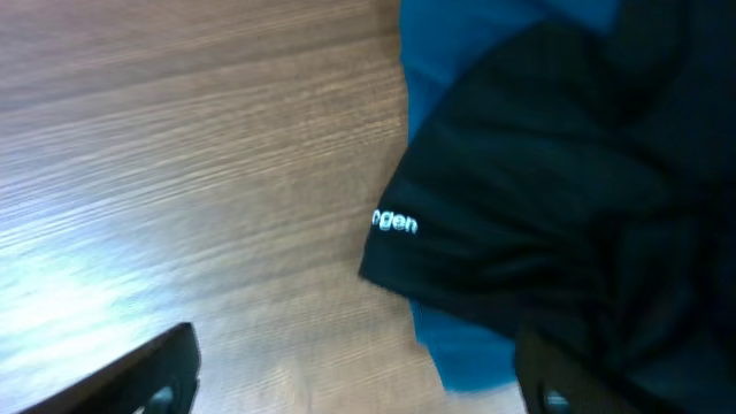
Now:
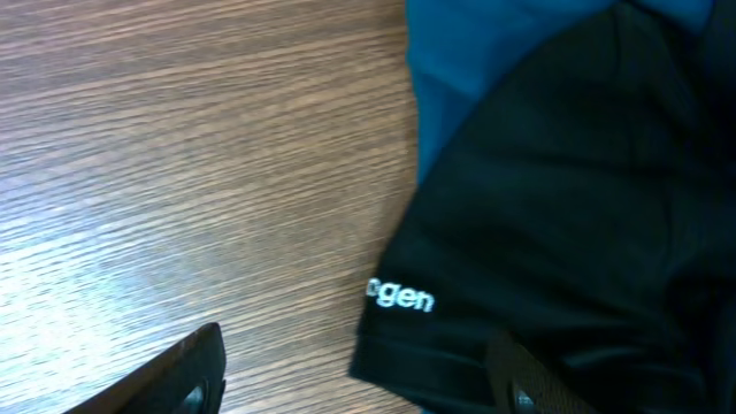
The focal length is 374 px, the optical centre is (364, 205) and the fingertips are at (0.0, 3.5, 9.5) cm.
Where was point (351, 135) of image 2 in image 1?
[361, 112]
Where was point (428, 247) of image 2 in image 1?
[415, 190]
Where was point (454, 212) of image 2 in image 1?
[434, 166]
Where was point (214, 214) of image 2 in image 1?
[265, 167]
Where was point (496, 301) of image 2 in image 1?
[464, 229]
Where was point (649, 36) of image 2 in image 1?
[567, 43]
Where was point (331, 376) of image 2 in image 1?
[348, 280]
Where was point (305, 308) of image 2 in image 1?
[329, 233]
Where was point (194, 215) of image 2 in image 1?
[252, 167]
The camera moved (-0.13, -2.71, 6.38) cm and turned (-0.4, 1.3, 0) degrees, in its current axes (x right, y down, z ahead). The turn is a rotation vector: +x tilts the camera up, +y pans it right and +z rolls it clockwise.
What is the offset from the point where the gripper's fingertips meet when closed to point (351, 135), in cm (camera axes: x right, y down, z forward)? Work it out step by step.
Same point in image 1: (361, 112)
Lens distortion: small
With the camera's turn undone = (361, 112) rotated by (0.4, -1.3, 0) degrees = (352, 109)
Disparity in y = 109 - 135 = -26 px
Pixels from centre = 109 - 205 = -96 px
Depth = (focal length * move down - pixels from centre * move ahead) / disparity = (374 * (-2.71) - (-96) * 6.38) / (-26) = (-1013.54 - (-612.48)) / (-26) = -401.06 / (-26) = 15.4 cm
Right of the camera = (x - centre x) * depth / focal length = (351 - 364) * 15.4 / 374 = -0.5 cm
Down from the camera = (y - centre y) * depth / focal length = (135 - 205) * 15.4 / 374 = -2.9 cm
From the fingertips = (right, down, depth) - fingertips = (-0.5, -2.9, 15.4) - (0.0, 3.5, 9.5) = (-0.5, -6.4, 5.9) cm
Between the fingers? no
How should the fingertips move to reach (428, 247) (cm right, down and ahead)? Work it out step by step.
Same point in image 1: (415, 190)
Lens distortion: small
With the camera's turn undone = (415, 190) rotated by (0.4, -1.3, 0) degrees = (406, 187)
Disparity in y = 187 - 247 = -60 px
Pixels from centre = 187 - 205 = -18 px
Depth = (focal length * move down - pixels from centre * move ahead) / disparity = (374 * (-2.71) - (-18) * 6.38) / (-60) = (-1013.54 - (-114.84)) / (-60) = -898.7 / (-60) = 15.0 cm
Right of the camera = (x - centre x) * depth / focal length = (428 - 364) * 15.0 / 374 = 2.6 cm
Down from the camera = (y - centre y) * depth / focal length = (247 - 205) * 15.0 / 374 = 1.7 cm
From the fingertips = (right, down, depth) - fingertips = (2.6, 1.7, 15.0) - (0.0, 3.5, 9.5) = (2.6, -1.8, 5.5) cm
Between the fingers? no
